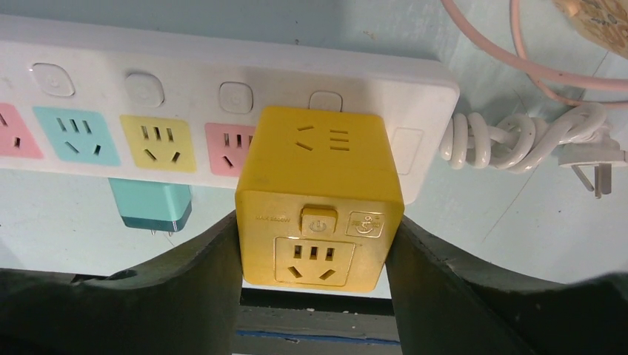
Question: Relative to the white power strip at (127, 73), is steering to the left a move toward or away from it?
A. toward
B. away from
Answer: A. toward

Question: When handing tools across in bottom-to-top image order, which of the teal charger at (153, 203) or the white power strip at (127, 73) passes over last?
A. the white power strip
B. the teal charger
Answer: A. the white power strip

